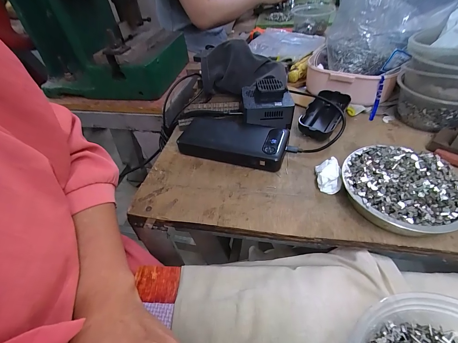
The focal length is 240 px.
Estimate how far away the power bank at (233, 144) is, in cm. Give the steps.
Edge pixels: (183, 131), (285, 152)
Real size ≈ 15.3 cm
Size in pixels = √((285 - 183)² + (152 - 131)²) = 104 px
Distance = focal length · real size / size in pixels = 240 · 15.3 / 104 = 35.3 cm
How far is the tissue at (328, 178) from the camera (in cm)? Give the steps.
Edge pixels: (331, 156), (331, 194)
Real size ≈ 4.7 cm
Size in pixels = 194 - 156 = 38 px
Distance = focal length · real size / size in pixels = 240 · 4.7 / 38 = 29.7 cm
